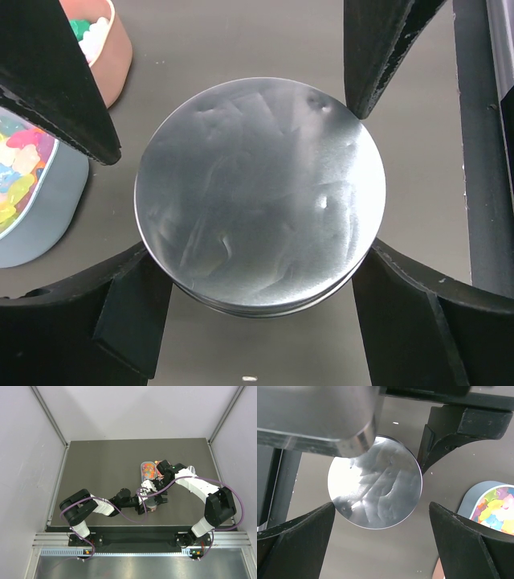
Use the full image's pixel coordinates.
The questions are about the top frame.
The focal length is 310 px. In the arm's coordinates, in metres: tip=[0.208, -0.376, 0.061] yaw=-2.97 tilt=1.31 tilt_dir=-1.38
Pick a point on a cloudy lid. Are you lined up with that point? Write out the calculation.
Cloudy lid: pixel (260, 193)
Where the gripper would land if it went straight down: (263, 234)
Offset right in the image ~ 0.004 m
Offset up in the image ~ -0.003 m
Image right, in the arm's axes = (cos(yaw), sin(yaw)) = (cos(-2.97), sin(-2.97)) = (-0.985, -0.171)
Image up, in the arm's axes = (-sin(yaw), cos(yaw)) = (0.171, -0.985)
Move = offset right * image right + offset up * image up = 0.004 * (-0.985, -0.171) + (-0.003) * (0.171, -0.985) = (-0.004, 0.002) m
Target = tip + move = (0.208, -0.376) + (-0.004, 0.002) = (0.204, -0.374) m
Distance to move = sqrt((-0.004)**2 + 0.002**2) = 0.004 m
Lined up (within 0.02 m)? 0.004 < 0.02, so yes
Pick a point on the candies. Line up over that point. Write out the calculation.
Candies: pixel (16, 173)
Where the gripper would land if it went straight down: (263, 234)
Offset right in the image ~ -0.171 m
Offset up in the image ~ 0.055 m
Image right, in the arm's axes = (cos(yaw), sin(yaw)) = (cos(-2.97), sin(-2.97)) = (-0.985, -0.171)
Image up, in the arm's axes = (-sin(yaw), cos(yaw)) = (0.171, -0.985)
Move = offset right * image right + offset up * image up = -0.171 * (-0.985, -0.171) + 0.055 * (0.171, -0.985) = (0.178, -0.025) m
Target = tip + move = (0.208, -0.376) + (0.178, -0.025) = (0.386, -0.401) m
Distance to move = sqrt(0.178**2 + (-0.025)**2) = 0.180 m
Lined up to begin with (within 0.02 m)? 0.180 >= 0.02, so no
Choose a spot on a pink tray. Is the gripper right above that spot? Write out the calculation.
Pink tray: pixel (104, 48)
Where the gripper would land if it went straight down: (263, 234)
Offset right in the image ~ -0.113 m
Offset up in the image ~ 0.139 m
Image right, in the arm's axes = (cos(yaw), sin(yaw)) = (cos(-2.97), sin(-2.97)) = (-0.985, -0.171)
Image up, in the arm's axes = (-sin(yaw), cos(yaw)) = (0.171, -0.985)
Move = offset right * image right + offset up * image up = -0.113 * (-0.985, -0.171) + 0.139 * (0.171, -0.985) = (0.135, -0.118) m
Target = tip + move = (0.208, -0.376) + (0.135, -0.118) = (0.343, -0.494) m
Distance to move = sqrt(0.135**2 + (-0.118)**2) = 0.179 m
Lined up (within 0.02 m)? 0.179 >= 0.02, so no
